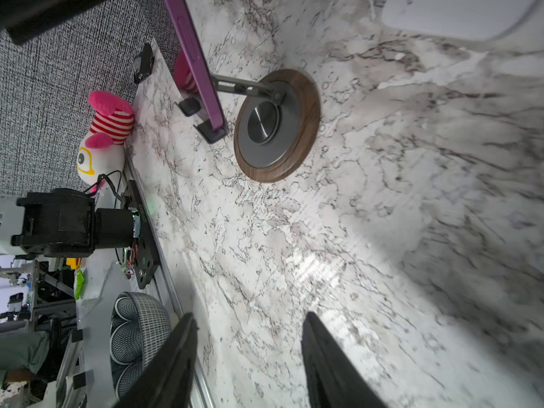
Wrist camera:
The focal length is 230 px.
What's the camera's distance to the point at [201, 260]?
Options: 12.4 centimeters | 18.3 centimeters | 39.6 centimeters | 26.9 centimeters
26.9 centimeters
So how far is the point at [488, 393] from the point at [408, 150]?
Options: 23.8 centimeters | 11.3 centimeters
11.3 centimeters
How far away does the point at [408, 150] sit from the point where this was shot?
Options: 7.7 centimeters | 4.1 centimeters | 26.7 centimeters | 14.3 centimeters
14.3 centimeters
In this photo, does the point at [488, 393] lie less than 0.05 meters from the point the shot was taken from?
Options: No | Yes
No
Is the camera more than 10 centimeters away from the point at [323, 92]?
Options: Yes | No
Yes
